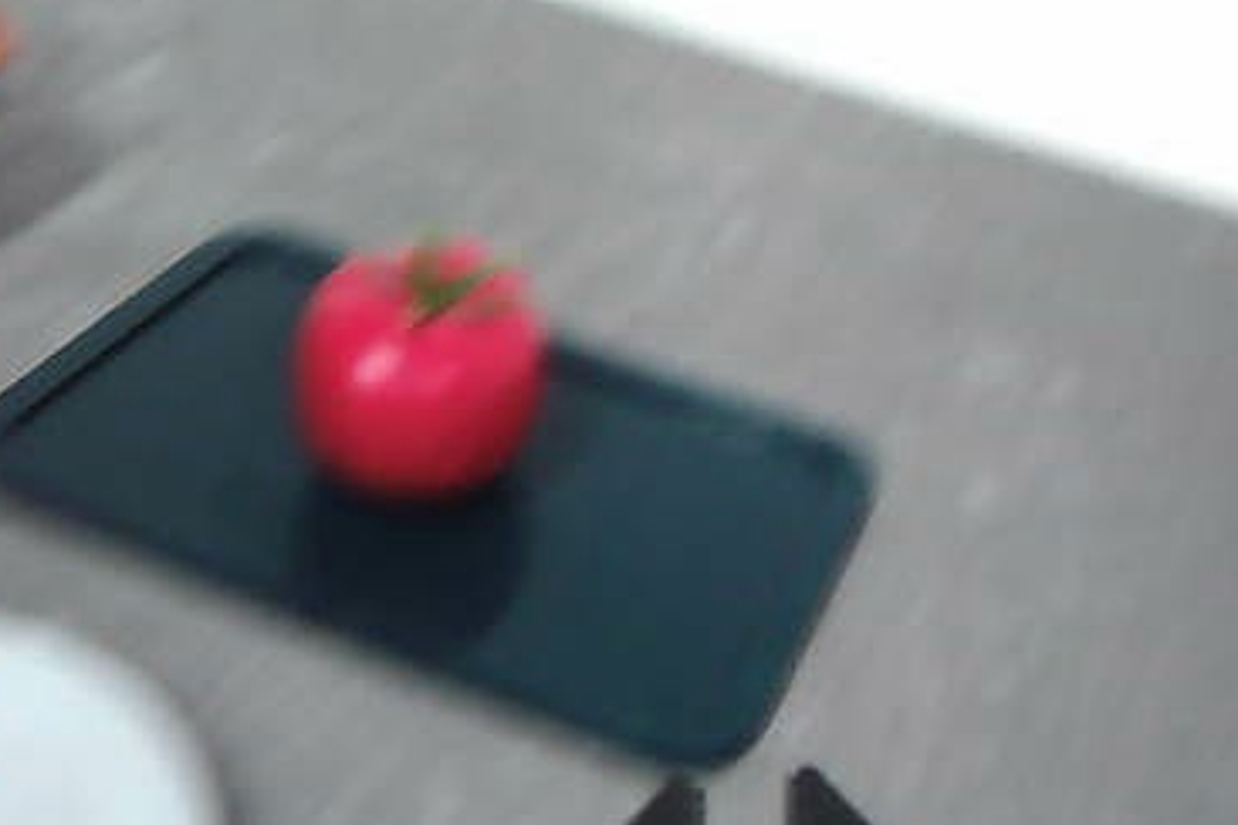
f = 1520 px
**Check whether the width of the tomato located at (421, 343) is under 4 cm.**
nope

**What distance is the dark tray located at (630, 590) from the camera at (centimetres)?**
47.5 cm.

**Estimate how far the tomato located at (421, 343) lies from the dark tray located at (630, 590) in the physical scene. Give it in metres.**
Best guess: 0.099 m.

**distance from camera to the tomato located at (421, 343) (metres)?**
Estimated at 0.452 m.

